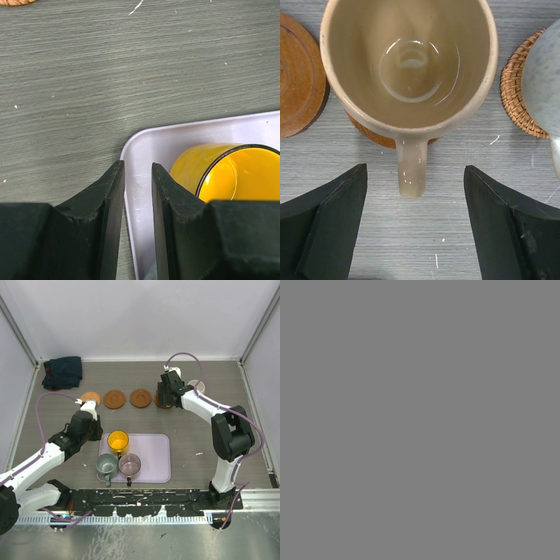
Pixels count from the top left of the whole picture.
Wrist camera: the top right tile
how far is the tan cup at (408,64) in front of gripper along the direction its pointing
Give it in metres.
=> Around 0.09 metres
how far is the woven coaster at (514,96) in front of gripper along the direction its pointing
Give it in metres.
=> Around 0.08 metres
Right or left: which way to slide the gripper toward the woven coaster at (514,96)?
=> Right
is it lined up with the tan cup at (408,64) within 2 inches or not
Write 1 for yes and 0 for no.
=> 1
